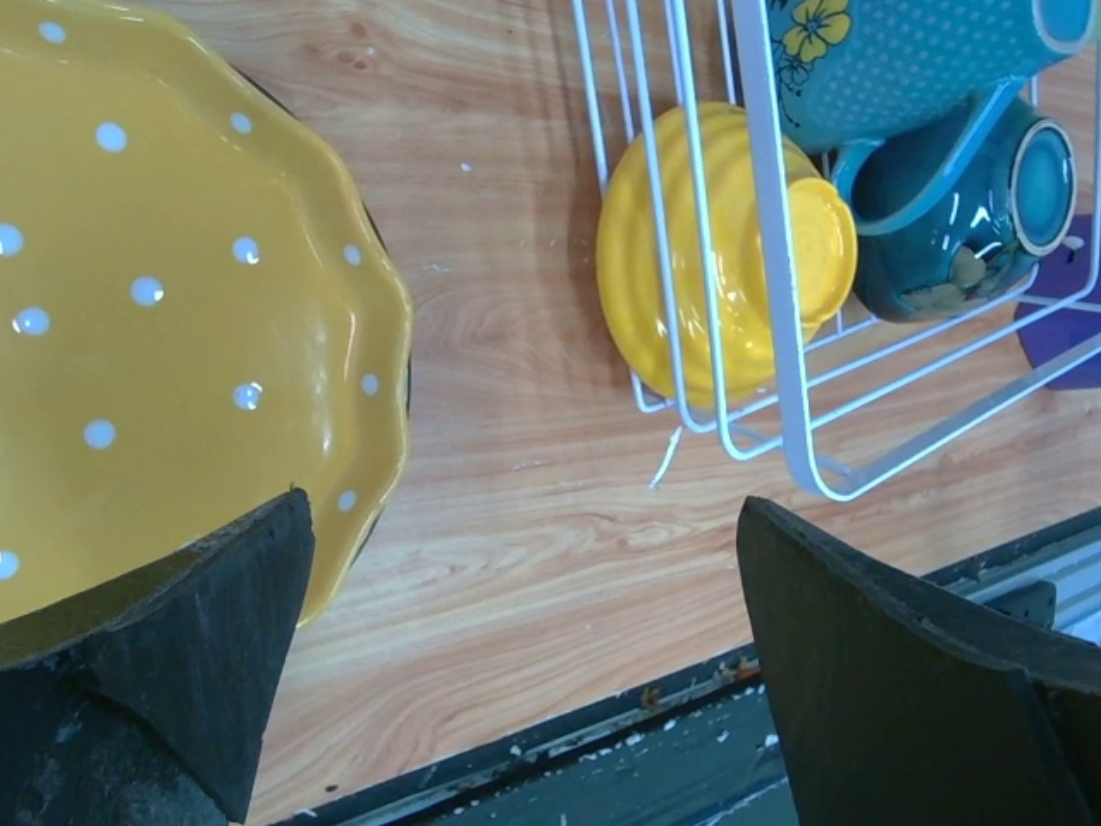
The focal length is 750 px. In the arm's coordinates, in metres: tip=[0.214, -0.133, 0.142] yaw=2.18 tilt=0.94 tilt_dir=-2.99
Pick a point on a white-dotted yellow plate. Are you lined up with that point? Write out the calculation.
White-dotted yellow plate: pixel (100, 305)
Spot straight below the gripper: (348, 449)
Error right in the image ≈ -0.069 m
Error up in the image ≈ 0.043 m
Image right, in the arm's axes = (cos(yaw), sin(yaw)) = (cos(2.18), sin(2.18)) = (-0.572, 0.820)
Image up, in the arm's axes = (-sin(yaw), cos(yaw)) = (-0.820, -0.572)
Move = error right * image right + error up * image up = -0.069 * (-0.572, 0.820) + 0.043 * (-0.820, -0.572) = (0.004, -0.081) m
Goal = tip + move = (0.214, -0.133) + (0.004, -0.081) = (0.218, -0.214) m
Distance to move = sqrt(0.004^2 + (-0.081)^2) = 0.081 m
Lined up (within 0.02 m)? 0.081 >= 0.02, so no
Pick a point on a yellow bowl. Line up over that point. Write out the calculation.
Yellow bowl: pixel (824, 233)
Spot straight below the gripper: (348, 449)
Error right in the image ≈ 0.165 m
Error up in the image ≈ 0.079 m
Image right, in the arm's axes = (cos(yaw), sin(yaw)) = (cos(2.18), sin(2.18)) = (-0.572, 0.820)
Image up, in the arm's axes = (-sin(yaw), cos(yaw)) = (-0.820, -0.572)
Move = error right * image right + error up * image up = 0.165 * (-0.572, 0.820) + 0.079 * (-0.820, -0.572) = (-0.159, 0.090) m
Goal = tip + move = (0.214, -0.133) + (-0.159, 0.090) = (0.055, -0.043) m
Distance to move = sqrt((-0.159)^2 + 0.090^2) = 0.183 m
Lined up before moving (within 0.02 m)? 0.183 >= 0.02, so no
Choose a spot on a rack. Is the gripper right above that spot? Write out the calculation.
Rack: pixel (611, 42)
Spot straight below the gripper: (348, 449)
Error right in the image ≈ 0.119 m
Error up in the image ≈ 0.163 m
Image right, in the arm's axes = (cos(yaw), sin(yaw)) = (cos(2.18), sin(2.18)) = (-0.572, 0.820)
Image up, in the arm's axes = (-sin(yaw), cos(yaw)) = (-0.820, -0.572)
Move = error right * image right + error up * image up = 0.119 * (-0.572, 0.820) + 0.163 * (-0.820, -0.572) = (-0.202, 0.004) m
Goal = tip + move = (0.214, -0.133) + (-0.202, 0.004) = (0.012, -0.129) m
Distance to move = sqrt((-0.202)^2 + 0.004^2) = 0.202 m
Lined up (within 0.02 m)? 0.202 >= 0.02, so no
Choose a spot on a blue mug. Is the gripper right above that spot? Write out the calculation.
Blue mug: pixel (885, 61)
Spot straight below the gripper: (348, 449)
Error right in the image ≈ 0.181 m
Error up in the image ≈ 0.142 m
Image right, in the arm's axes = (cos(yaw), sin(yaw)) = (cos(2.18), sin(2.18)) = (-0.572, 0.820)
Image up, in the arm's axes = (-sin(yaw), cos(yaw)) = (-0.820, -0.572)
Move = error right * image right + error up * image up = 0.181 * (-0.572, 0.820) + 0.142 * (-0.820, -0.572) = (-0.220, 0.067) m
Goal = tip + move = (0.214, -0.133) + (-0.220, 0.067) = (-0.006, -0.066) m
Distance to move = sqrt((-0.220)^2 + 0.067^2) = 0.230 m
Lined up (within 0.02 m)? 0.230 >= 0.02, so no
